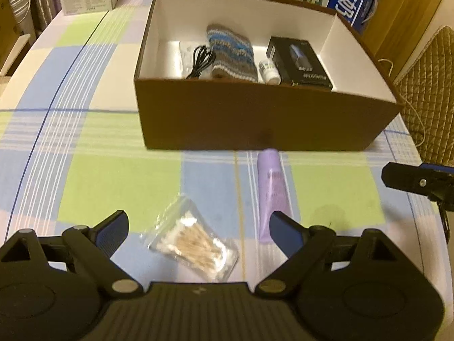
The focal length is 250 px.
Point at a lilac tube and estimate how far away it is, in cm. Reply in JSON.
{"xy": [270, 188], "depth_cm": 27.8}
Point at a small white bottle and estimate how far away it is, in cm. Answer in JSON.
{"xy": [269, 71], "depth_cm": 38.3}
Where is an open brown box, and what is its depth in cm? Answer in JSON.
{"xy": [260, 121], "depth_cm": 27.5}
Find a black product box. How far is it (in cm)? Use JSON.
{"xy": [301, 61], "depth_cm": 37.3}
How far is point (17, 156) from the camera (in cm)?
29.3
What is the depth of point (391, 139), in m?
0.369
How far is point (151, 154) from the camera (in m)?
0.315
